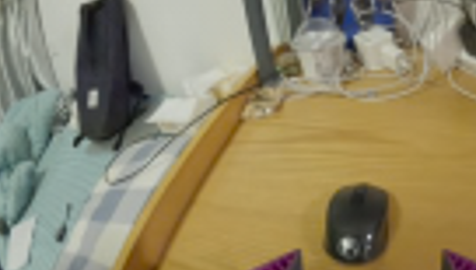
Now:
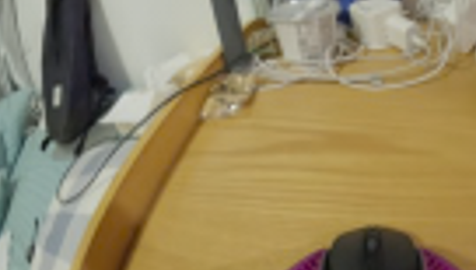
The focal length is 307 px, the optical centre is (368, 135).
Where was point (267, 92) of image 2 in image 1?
[292, 101]
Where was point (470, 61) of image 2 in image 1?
[445, 79]
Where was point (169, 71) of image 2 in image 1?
[207, 83]
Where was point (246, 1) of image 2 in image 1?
[273, 28]
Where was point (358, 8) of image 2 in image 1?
[361, 38]
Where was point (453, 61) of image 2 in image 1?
[432, 79]
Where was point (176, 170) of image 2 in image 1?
[225, 153]
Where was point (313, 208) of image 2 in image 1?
[323, 175]
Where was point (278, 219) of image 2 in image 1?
[299, 182]
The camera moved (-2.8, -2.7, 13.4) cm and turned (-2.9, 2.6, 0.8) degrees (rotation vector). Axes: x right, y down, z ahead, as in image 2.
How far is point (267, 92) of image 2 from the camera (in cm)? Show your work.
In image 1: (292, 101)
Lens distortion: small
Without the rotation = (292, 101) rotated by (2.9, -2.6, -0.8) degrees = (276, 86)
Parallax in x = 276 - 267 = 9 px, too small to triangulate
Depth ~ 36.9 cm
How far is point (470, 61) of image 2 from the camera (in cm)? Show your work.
In image 1: (445, 79)
Lens distortion: too large to triangulate
Depth ~ 40.6 cm
